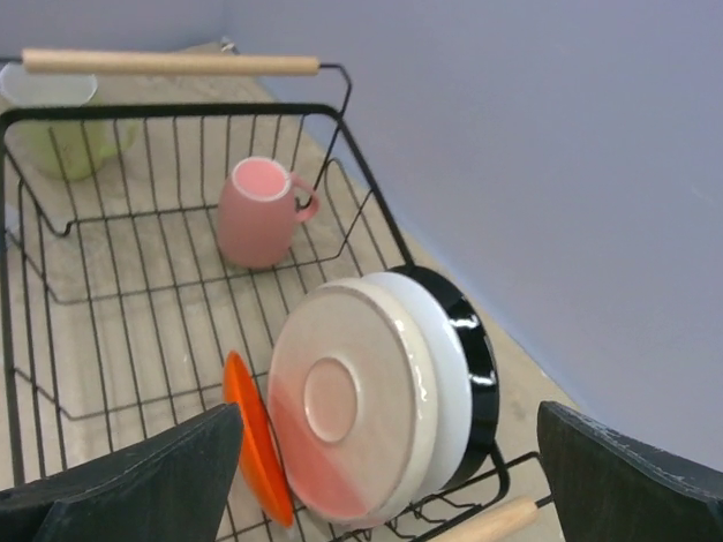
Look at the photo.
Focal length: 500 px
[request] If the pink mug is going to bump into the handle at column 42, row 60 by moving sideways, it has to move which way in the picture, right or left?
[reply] Left.
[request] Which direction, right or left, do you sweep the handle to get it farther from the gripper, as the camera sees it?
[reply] Left.
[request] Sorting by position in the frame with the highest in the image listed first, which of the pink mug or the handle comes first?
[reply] The handle.
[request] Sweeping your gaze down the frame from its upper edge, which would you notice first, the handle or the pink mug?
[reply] The handle.
